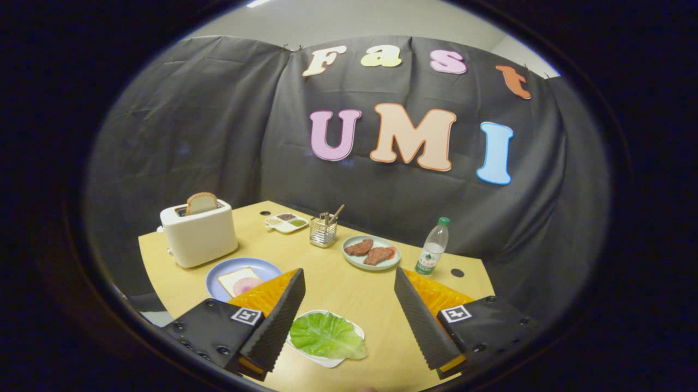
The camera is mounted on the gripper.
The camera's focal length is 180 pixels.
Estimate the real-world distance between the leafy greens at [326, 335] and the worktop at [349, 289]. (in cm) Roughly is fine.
approx. 19 centimeters

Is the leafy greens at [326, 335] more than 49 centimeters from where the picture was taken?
no

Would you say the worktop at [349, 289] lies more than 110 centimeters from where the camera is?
no

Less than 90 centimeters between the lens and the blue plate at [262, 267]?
yes

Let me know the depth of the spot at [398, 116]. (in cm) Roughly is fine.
approx. 69 centimeters

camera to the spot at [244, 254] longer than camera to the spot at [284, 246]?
no

